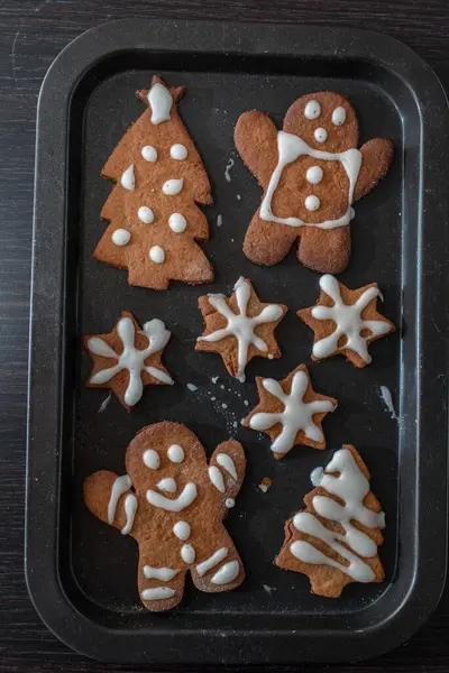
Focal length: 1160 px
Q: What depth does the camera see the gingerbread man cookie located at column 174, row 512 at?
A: 68.4 cm
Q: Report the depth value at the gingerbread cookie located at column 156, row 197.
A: 69.3 cm
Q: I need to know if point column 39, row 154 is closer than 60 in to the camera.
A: yes
